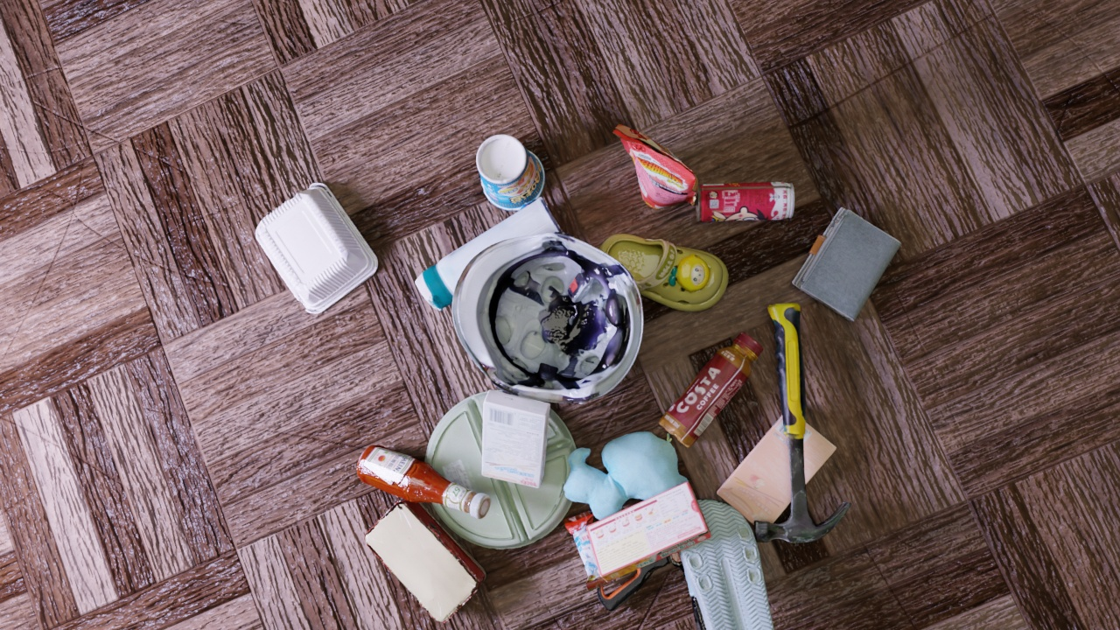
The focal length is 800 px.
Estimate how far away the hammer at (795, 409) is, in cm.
109.4
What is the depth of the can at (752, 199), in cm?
114.3
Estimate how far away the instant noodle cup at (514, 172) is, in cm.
115.5
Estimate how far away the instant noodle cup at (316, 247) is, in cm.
120.4
